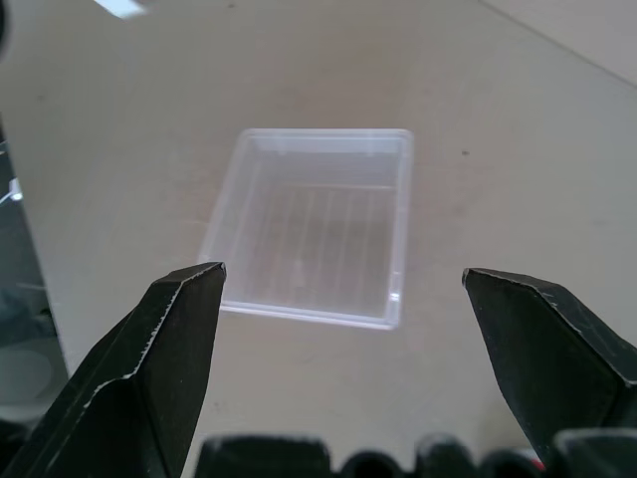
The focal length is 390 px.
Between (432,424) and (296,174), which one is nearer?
(432,424)

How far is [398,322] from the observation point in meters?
0.210

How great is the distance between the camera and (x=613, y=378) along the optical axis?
0.058 metres

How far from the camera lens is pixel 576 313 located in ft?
0.227

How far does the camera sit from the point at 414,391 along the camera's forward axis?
0.633 feet

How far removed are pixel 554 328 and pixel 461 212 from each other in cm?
17.4

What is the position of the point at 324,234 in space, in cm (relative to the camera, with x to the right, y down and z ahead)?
(0.6, -0.2, 24.3)

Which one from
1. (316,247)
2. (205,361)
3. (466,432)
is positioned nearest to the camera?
(205,361)

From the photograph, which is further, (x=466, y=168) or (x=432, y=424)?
(x=466, y=168)

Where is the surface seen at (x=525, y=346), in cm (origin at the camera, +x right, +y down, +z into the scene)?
(4.2, 2.1, 7.8)

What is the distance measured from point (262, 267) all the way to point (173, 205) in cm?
8.4

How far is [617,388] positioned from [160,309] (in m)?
0.073

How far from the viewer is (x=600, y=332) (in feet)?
0.214

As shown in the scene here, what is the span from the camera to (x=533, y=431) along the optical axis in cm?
7.6

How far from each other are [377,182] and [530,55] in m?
0.154

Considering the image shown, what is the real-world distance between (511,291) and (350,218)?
0.543ft

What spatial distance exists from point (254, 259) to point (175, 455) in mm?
178

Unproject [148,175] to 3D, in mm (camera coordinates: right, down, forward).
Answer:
(-123, -46, 291)

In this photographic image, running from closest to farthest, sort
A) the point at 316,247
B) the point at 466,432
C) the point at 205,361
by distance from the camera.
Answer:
1. the point at 205,361
2. the point at 466,432
3. the point at 316,247

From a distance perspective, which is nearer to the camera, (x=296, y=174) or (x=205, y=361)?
(x=205, y=361)

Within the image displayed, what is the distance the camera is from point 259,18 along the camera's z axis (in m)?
0.356

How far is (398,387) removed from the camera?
0.195 metres

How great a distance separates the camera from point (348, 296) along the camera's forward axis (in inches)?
8.73
